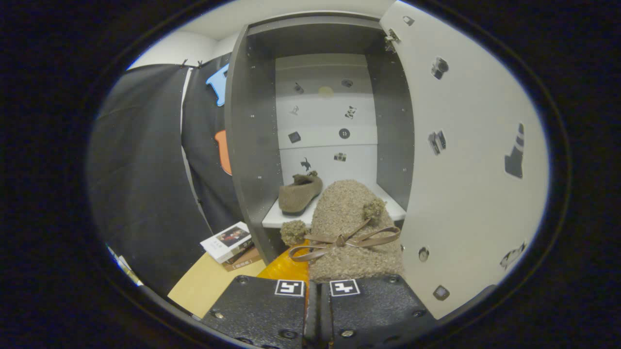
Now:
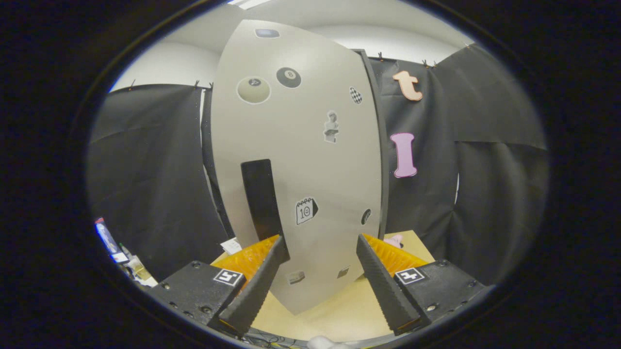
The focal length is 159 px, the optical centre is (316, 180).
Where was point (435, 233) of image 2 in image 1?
hidden
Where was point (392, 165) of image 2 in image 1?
hidden
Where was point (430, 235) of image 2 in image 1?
hidden
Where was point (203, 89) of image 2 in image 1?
[190, 68]
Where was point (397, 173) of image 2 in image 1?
hidden
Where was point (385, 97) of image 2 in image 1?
hidden
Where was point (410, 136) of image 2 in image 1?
hidden
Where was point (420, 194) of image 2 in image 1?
hidden
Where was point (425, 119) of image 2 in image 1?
hidden
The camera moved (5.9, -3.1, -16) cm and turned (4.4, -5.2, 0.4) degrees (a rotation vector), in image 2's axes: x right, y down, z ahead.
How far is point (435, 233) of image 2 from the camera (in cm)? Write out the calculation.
In image 1: hidden, so can't triangulate
Depth ≈ 93.6 cm
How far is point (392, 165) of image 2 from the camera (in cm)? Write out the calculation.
In image 1: hidden, so can't triangulate
Depth ≈ 89.6 cm
